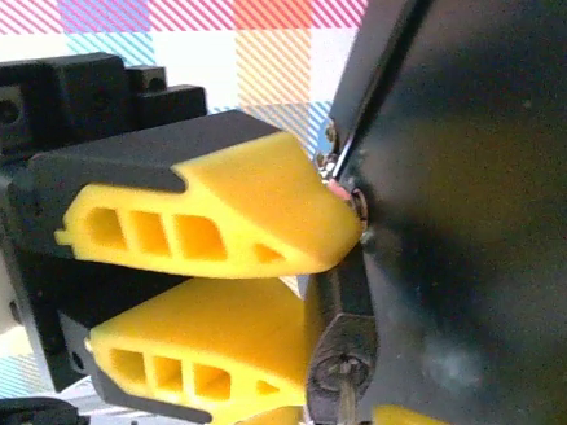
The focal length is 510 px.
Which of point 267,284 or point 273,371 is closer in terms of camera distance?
point 273,371

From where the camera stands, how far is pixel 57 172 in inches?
4.63

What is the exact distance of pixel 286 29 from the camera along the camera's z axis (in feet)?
1.928

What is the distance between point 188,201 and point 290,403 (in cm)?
5.3

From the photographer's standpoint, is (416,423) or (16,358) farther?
(16,358)

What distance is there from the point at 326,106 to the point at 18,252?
542 millimetres

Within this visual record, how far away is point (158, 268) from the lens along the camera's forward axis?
0.117m

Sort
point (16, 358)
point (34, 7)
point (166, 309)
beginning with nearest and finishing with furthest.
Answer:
point (166, 309)
point (34, 7)
point (16, 358)

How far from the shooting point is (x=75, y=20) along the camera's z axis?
1.793 ft

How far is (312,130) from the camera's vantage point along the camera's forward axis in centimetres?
65.4

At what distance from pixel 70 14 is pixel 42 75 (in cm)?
45.8

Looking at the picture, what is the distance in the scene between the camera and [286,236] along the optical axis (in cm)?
10.4

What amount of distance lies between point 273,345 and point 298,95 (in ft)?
1.751

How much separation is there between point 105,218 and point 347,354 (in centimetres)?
6.5

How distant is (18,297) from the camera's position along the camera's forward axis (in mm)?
146

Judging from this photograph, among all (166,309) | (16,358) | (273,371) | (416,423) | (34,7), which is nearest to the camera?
(416,423)

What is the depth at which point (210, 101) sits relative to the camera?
61.3cm

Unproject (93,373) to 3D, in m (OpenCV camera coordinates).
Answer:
(-0.052, 0.045, 0.143)

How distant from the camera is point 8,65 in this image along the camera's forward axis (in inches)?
5.39

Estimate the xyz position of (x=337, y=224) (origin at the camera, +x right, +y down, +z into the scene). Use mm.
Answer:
(12, 3, 112)

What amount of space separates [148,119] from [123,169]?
5.2cm

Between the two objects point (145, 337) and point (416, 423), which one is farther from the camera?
point (145, 337)

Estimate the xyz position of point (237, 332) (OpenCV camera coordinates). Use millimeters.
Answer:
(-12, 31, 132)
